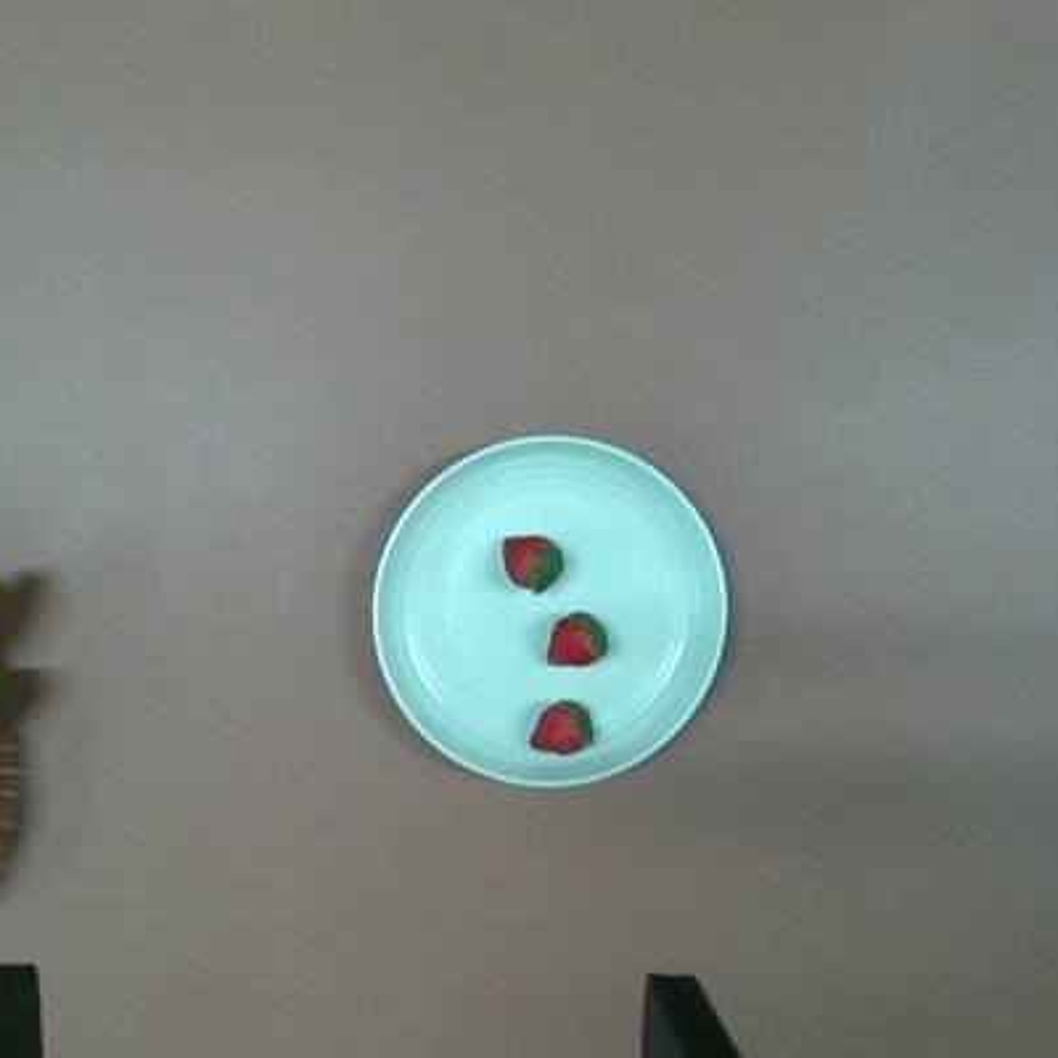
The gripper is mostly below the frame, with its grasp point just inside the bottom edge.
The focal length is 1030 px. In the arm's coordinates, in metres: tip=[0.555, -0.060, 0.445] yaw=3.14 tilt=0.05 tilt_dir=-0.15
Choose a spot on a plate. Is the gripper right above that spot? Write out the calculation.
Plate: at (461, 636)
Where the gripper would land: (430, 692)
Gap right in the image ≈ 0.018 m
Gap up in the image ≈ 0.032 m
Image right, in the arm's axes = (cos(yaw), sin(yaw)) = (cos(3.14), sin(3.14)) = (-1.000, 0.002)
Image up, in the arm's axes = (-sin(yaw), cos(yaw)) = (-0.002, -1.000)
Move = gap right · image right + gap up · image up = 0.018 · (-1.000, 0.002) + 0.032 · (-0.002, -1.000) = (-0.018, -0.032) m
Target = tip + move = (0.555, -0.060) + (-0.018, -0.032) = (0.537, -0.092) m
Distance to move = √((-0.018)² + (-0.032)²) = 0.037 m
Lined up (within 0.02 m)? 0.037 ≥ 0.02, so no
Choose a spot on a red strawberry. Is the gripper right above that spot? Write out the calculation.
Red strawberry: at (577, 641)
Where the gripper would land: (430, 692)
Gap right in the image ≈ 0.085 m
Gap up in the image ≈ 0.029 m
Image right, in the arm's axes = (cos(yaw), sin(yaw)) = (cos(3.14), sin(3.14)) = (-1.000, 0.002)
Image up, in the arm's axes = (-sin(yaw), cos(yaw)) = (-0.002, -1.000)
Move = gap right · image right + gap up · image up = 0.085 · (-1.000, 0.002) + 0.029 · (-0.002, -1.000) = (-0.085, -0.029) m
Target = tip + move = (0.555, -0.060) + (-0.085, -0.029) = (0.470, -0.089) m
Distance to move = √((-0.085)² + (-0.029)²) = 0.090 m
Lined up (within 0.02 m)? 0.090 ≥ 0.02, so no
